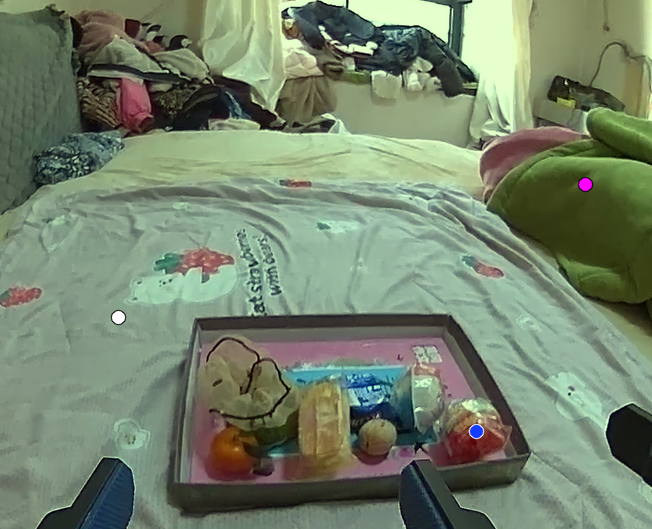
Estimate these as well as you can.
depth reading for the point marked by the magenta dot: 0.749 m
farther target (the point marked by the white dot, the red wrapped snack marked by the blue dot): the point marked by the white dot
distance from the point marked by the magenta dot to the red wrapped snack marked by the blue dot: 0.612 m
